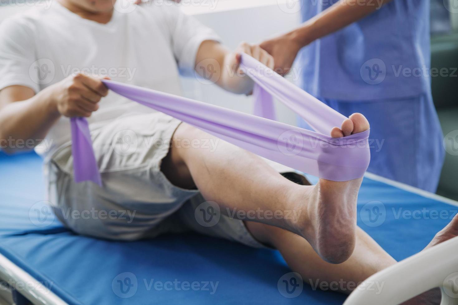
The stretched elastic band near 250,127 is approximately 0.17 meters in width.
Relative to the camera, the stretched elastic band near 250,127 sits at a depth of 1.32 meters.
